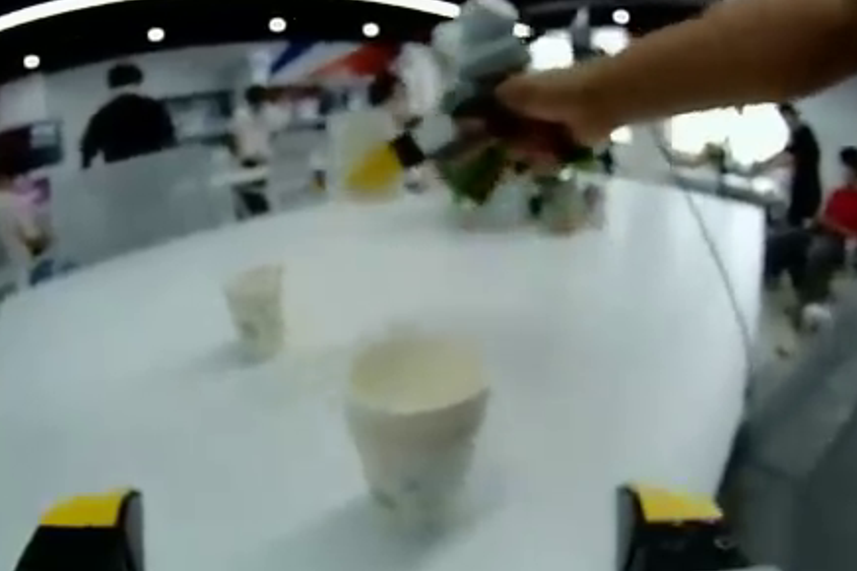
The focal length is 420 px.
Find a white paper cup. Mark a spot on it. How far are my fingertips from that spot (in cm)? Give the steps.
Where the fingertips would meet: pixel (360, 475), depth ≈ 12.4 cm
White paper cup: pixel (253, 294), depth ≈ 40.4 cm
Forward = object depth - fingertip depth = 40.4 - 12.4 = 28.0 cm
Right of the fingertips ≈ -11.1 cm
Down from the fingertips ≈ -7.0 cm
Straight-line distance = √(forward² + right² + down²) = √(28.0² + (-11.1)² + (-7.0)²) = 30.9 cm
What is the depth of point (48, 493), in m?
0.247
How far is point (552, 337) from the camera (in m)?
0.420
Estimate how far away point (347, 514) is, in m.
0.243
